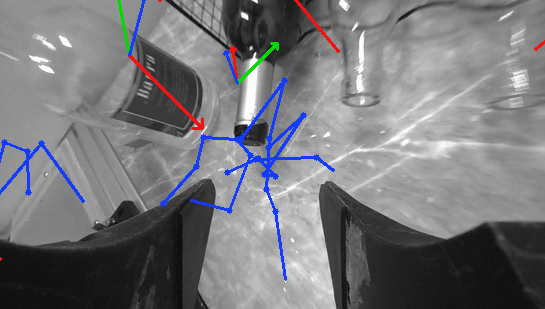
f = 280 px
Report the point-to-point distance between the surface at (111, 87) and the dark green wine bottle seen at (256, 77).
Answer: The distance is about 4.5 in.
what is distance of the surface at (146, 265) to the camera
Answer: 2.9 in or so.
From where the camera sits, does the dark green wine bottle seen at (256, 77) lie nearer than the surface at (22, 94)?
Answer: Yep
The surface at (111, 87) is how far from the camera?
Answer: The camera is 8.6 in from the surface at (111, 87).
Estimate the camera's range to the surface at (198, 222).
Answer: 4.8 in from the camera.
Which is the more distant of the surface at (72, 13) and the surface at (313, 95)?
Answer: The surface at (313, 95) sits farther back.
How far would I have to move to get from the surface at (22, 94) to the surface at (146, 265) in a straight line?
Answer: 17.7 in or so.
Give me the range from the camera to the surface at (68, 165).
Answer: The depth is 17.1 in.
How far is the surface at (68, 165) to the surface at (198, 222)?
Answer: Just about 16.9 in.
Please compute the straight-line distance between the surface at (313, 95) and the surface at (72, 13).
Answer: Around 8.2 in, point to point.
